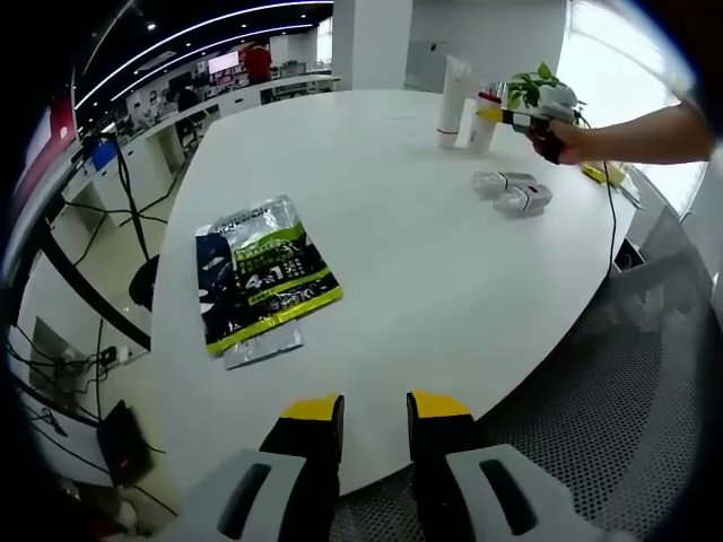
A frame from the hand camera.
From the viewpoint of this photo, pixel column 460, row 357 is 6.2 inches away.
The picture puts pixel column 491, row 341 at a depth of 6.5 inches.
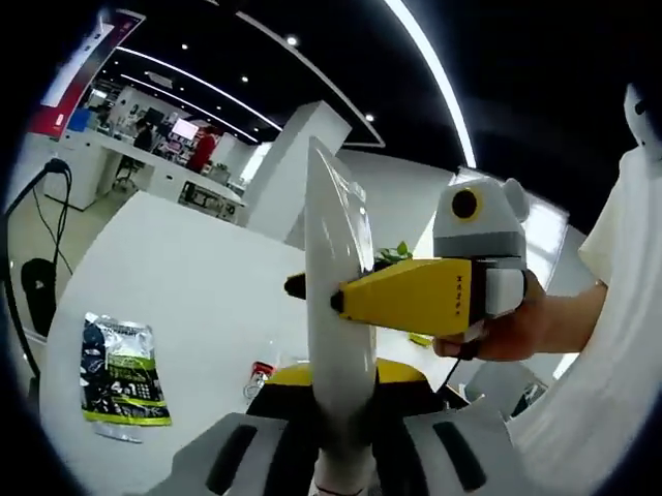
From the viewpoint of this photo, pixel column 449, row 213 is 6.2 inches away.
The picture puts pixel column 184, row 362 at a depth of 8.8 inches.
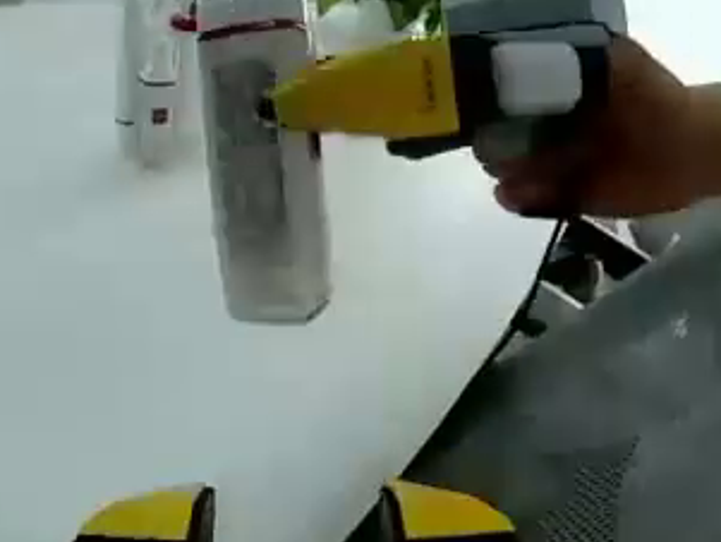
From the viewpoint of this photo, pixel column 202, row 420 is 9.3 inches away.
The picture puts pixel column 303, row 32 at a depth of 4.7 inches.
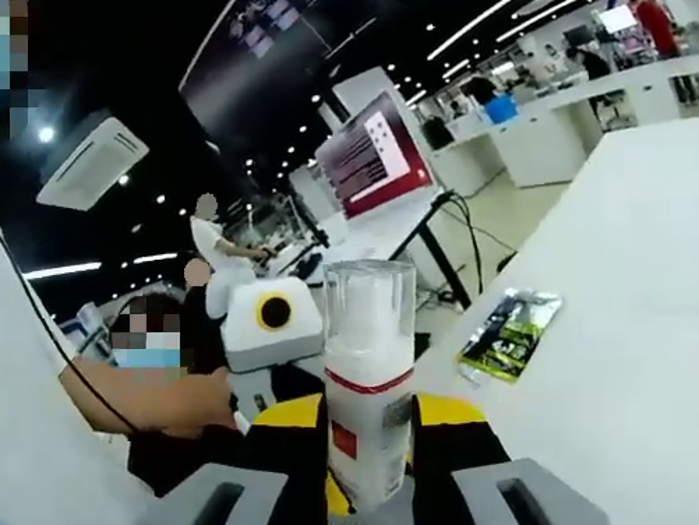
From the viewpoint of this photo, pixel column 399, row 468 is 3.9 inches away.
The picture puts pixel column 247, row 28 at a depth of 19.6 inches.
